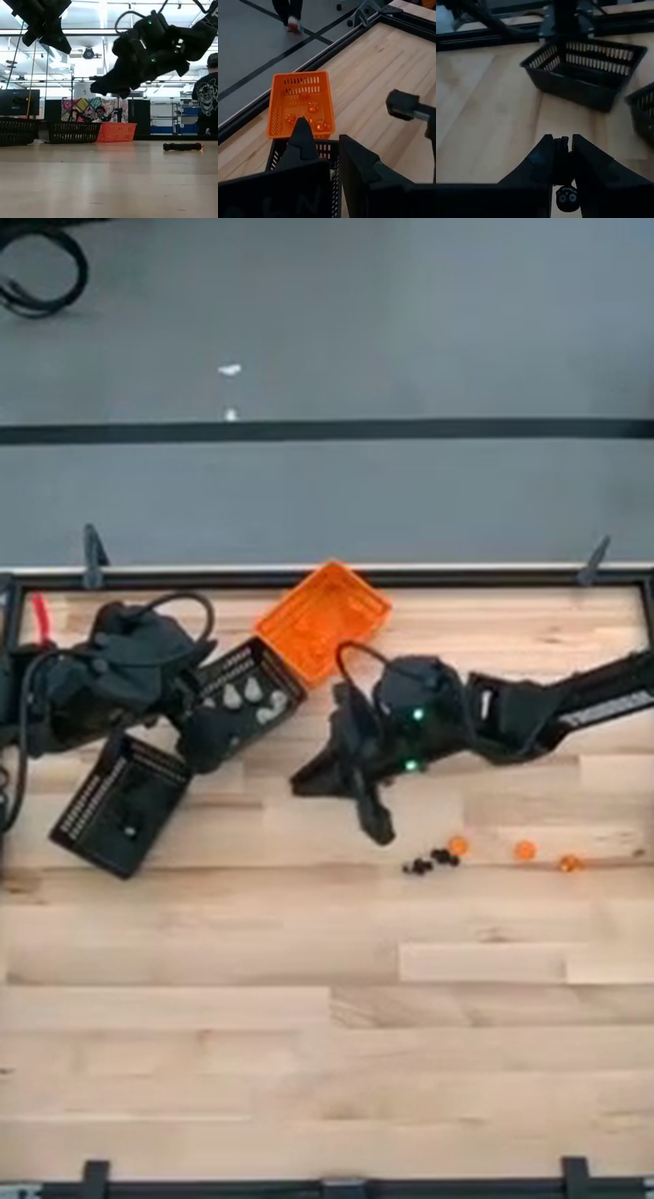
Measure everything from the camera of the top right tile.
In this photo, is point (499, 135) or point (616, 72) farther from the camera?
point (616, 72)

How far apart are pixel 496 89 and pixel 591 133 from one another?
19.3cm

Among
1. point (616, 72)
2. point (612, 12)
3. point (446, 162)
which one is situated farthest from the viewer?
point (612, 12)

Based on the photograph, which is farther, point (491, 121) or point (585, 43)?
point (585, 43)

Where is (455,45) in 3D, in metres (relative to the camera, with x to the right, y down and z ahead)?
(-0.235, -0.166, 0.508)

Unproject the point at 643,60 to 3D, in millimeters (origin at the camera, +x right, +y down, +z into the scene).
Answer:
(174, -85, 350)

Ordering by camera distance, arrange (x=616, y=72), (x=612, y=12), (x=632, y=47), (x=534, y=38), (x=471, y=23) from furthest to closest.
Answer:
(x=471, y=23) → (x=612, y=12) → (x=534, y=38) → (x=616, y=72) → (x=632, y=47)

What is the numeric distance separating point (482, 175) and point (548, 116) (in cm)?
11.9

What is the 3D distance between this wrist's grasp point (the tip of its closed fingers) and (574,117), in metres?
0.173

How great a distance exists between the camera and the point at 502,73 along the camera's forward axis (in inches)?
15.41

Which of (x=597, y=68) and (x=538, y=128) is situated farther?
(x=597, y=68)

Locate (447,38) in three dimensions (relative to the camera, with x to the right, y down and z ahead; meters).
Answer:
(-0.268, -0.191, 0.533)

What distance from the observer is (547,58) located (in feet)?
1.127

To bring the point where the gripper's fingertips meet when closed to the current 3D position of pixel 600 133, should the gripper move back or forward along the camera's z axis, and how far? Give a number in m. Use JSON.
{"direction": "forward", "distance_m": 0.144}

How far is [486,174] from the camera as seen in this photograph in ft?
0.773

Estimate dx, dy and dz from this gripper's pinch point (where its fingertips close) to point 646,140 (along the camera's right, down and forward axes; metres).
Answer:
(0.108, 0.017, 0.118)

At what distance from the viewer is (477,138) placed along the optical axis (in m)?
0.280

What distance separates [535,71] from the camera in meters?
0.294

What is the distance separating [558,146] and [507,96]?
25.5 centimetres

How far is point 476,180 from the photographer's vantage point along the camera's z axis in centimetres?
23.1

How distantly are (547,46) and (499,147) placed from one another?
0.189 m

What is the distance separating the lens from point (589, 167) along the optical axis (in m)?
0.072

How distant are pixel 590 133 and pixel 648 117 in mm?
76

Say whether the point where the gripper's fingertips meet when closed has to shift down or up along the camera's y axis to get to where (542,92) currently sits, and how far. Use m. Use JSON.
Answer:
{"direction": "up", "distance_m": 0.047}

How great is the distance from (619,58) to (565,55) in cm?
9.8

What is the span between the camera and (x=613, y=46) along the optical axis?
1.007ft

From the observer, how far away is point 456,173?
243mm
